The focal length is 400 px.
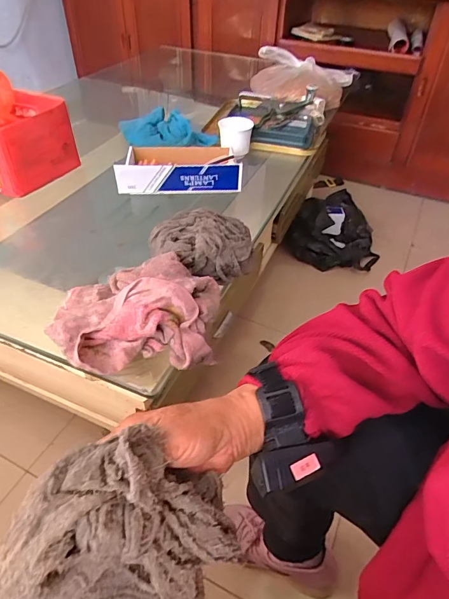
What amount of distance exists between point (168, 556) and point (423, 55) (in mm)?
1627

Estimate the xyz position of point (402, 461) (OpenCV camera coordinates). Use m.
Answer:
(0.183, 0.166, 0.415)

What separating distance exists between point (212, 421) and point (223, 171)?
426 mm

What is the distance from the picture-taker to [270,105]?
959mm

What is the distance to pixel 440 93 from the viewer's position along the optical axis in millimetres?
1354

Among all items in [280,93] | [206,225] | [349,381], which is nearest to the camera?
[349,381]

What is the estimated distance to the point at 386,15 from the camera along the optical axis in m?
1.616

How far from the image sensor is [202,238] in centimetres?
54.6

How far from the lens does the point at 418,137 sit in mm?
1471

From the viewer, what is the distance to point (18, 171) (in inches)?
27.13

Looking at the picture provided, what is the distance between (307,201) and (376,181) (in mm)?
468

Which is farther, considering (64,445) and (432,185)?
(432,185)

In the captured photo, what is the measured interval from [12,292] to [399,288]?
2.475 ft

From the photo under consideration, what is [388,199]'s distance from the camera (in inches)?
63.08

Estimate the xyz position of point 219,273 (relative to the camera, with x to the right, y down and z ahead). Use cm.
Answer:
(-0.7, -3.7, 56.4)

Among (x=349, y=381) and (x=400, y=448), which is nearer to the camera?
(x=349, y=381)

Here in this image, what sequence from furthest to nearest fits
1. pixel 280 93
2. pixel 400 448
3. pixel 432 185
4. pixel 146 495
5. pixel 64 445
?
1. pixel 432 185
2. pixel 280 93
3. pixel 64 445
4. pixel 400 448
5. pixel 146 495

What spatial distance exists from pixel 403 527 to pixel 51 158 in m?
0.748

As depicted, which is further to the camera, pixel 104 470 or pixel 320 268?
pixel 320 268

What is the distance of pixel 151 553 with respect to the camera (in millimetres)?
255

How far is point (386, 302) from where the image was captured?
0.388 m

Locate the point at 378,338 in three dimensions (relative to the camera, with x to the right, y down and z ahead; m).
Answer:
(0.138, 0.035, 0.361)

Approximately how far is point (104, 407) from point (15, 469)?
257mm
